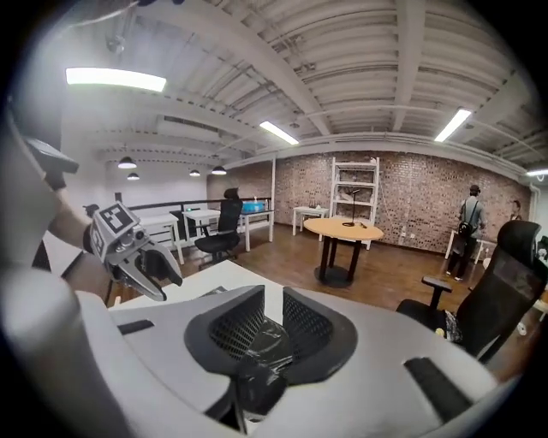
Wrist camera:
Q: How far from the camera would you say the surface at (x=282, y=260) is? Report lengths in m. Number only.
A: 2.19
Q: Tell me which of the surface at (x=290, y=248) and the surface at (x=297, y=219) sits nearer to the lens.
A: surface at (x=290, y=248)
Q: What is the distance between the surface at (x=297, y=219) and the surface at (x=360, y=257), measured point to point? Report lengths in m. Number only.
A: 2.33
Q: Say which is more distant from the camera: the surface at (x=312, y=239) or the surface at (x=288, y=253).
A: surface at (x=312, y=239)
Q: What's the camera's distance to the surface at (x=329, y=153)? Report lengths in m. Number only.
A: 3.27
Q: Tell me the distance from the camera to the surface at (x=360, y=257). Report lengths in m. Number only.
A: 2.17
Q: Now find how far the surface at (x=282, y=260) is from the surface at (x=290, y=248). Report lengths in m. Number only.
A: 0.53
